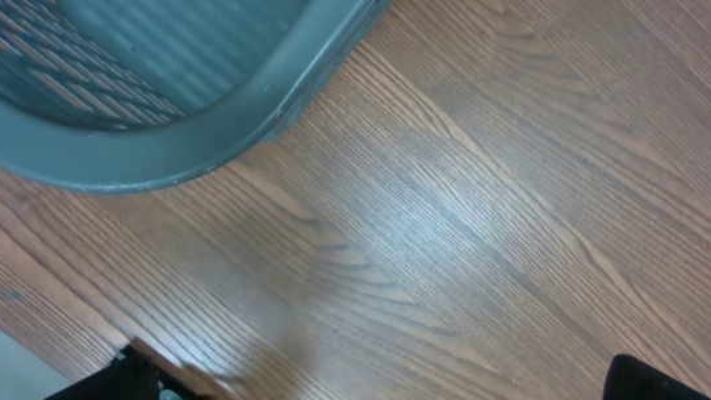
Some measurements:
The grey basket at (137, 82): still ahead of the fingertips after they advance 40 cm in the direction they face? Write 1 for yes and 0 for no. 0
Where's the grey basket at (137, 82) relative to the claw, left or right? My answer: left.
